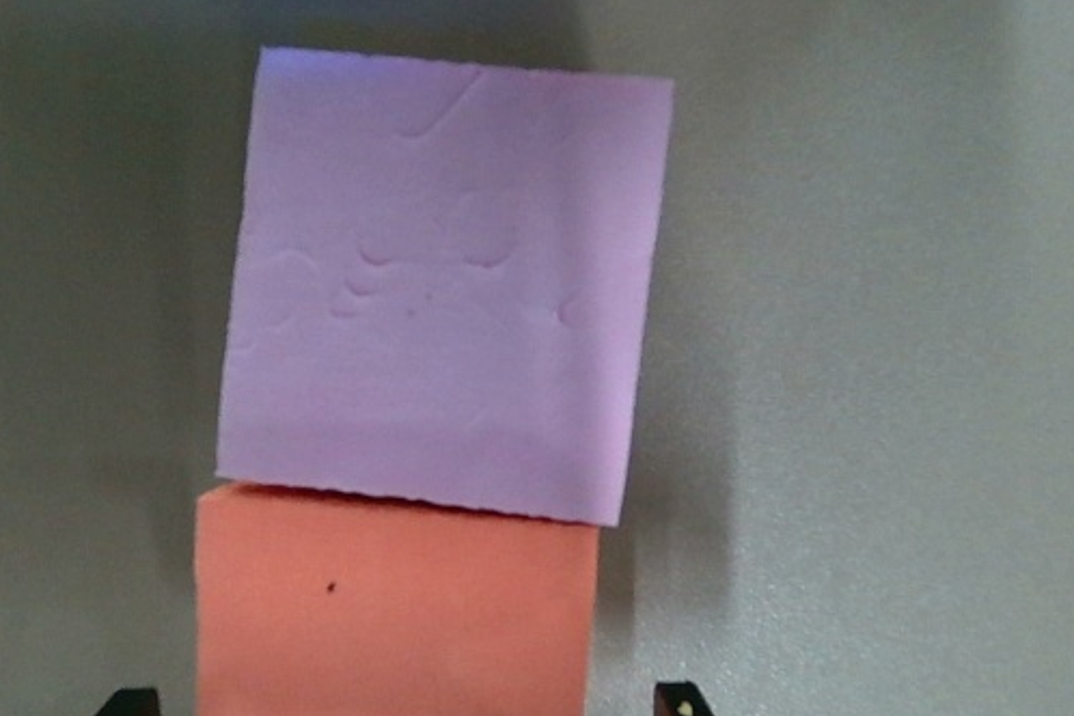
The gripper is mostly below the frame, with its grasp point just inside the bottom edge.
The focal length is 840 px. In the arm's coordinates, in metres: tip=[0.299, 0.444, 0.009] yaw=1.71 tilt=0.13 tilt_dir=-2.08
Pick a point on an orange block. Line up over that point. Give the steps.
Orange block: at (391, 701)
Going straight down, the gripper lands at: (409, 695)
Gap right in the image ≈ 0.004 m
Gap up in the image ≈ 0.017 m
Image right, in the arm's axes = (cos(yaw), sin(yaw)) = (cos(1.71), sin(1.71)) = (-0.139, 0.990)
Image up, in the arm's axes = (-sin(yaw), cos(yaw)) = (-0.990, -0.139)
Move = gap right × image right + gap up × image up = 0.004 × (-0.139, 0.990) + 0.017 × (-0.990, -0.139) = (-0.017, 0.002) m
New position = tip + move = (0.299, 0.444) + (-0.017, 0.002) = (0.282, 0.446) m
Length of the move = √((-0.017)² + 0.002²) = 0.017 m
Already lined up (within 0.02 m)? 0.017 < 0.02, so yes
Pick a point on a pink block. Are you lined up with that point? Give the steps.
Pink block: at (443, 313)
Going straight down, the gripper lands at: (409, 695)
Gap right in the image ≈ 0.012 m
Gap up in the image ≈ 0.073 m
Image right, in the arm's axes = (cos(yaw), sin(yaw)) = (cos(1.71), sin(1.71)) = (-0.139, 0.990)
Image up, in the arm's axes = (-sin(yaw), cos(yaw)) = (-0.990, -0.139)
Move = gap right × image right + gap up × image up = 0.012 × (-0.139, 0.990) + 0.073 × (-0.990, -0.139) = (-0.074, 0.002) m
New position = tip + move = (0.299, 0.444) + (-0.074, 0.002) = (0.225, 0.446) m
Length of the move = √((-0.074)² + 0.002²) = 0.074 m
Lined up (within 0.02 m)? 0.074 ≥ 0.02, so no
